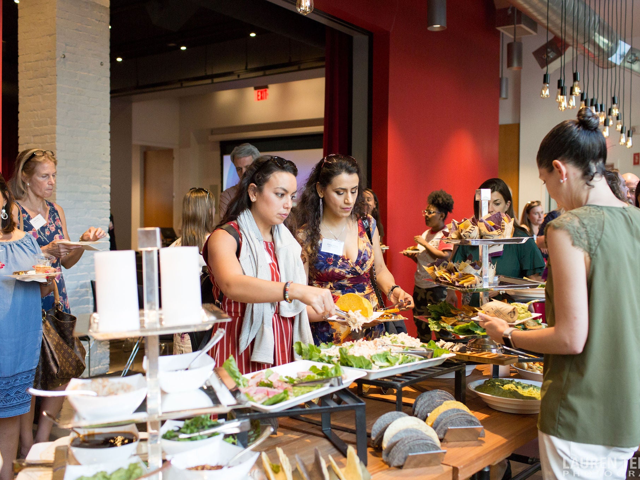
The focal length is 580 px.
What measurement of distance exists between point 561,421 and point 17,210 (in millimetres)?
3002

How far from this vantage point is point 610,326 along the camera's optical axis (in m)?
1.47

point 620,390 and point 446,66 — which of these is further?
point 446,66

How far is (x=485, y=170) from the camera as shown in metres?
7.66

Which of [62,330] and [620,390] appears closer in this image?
[620,390]

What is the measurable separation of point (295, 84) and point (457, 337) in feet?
26.8

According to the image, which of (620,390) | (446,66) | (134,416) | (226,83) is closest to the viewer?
(134,416)

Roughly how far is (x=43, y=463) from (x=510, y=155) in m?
9.68

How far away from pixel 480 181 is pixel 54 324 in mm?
5704

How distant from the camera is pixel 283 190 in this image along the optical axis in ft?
6.74

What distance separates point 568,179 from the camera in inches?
61.2

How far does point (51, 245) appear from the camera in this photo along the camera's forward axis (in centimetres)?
321

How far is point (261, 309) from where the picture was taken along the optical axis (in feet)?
6.60

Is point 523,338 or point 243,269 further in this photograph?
point 243,269

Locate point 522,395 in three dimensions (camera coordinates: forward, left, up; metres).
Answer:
(2.05, -0.71, -0.55)

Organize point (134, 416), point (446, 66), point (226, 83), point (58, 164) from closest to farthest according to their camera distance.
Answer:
point (134, 416) → point (58, 164) → point (446, 66) → point (226, 83)

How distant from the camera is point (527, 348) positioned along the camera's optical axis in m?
1.62

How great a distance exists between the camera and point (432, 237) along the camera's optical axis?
5415mm

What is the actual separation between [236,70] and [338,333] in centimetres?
668

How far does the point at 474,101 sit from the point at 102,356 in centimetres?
523

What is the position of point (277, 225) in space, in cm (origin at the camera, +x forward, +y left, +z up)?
(220, 16, 6)

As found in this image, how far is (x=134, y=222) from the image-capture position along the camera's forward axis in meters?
12.0

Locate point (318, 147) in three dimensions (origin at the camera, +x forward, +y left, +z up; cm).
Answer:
(1017, 2, 163)
